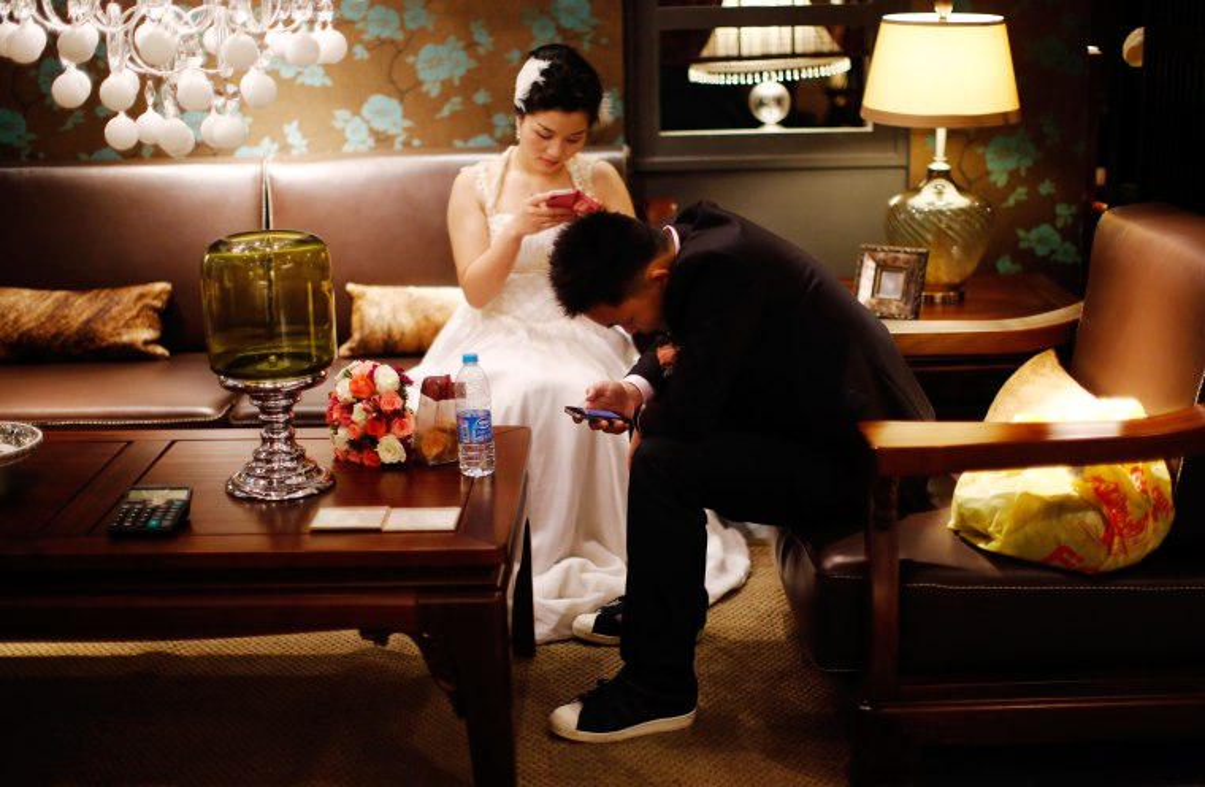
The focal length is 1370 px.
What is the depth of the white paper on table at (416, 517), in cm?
223.4
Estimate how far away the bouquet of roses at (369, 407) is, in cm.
252.5
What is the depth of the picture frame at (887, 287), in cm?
335.7
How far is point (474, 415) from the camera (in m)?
2.473
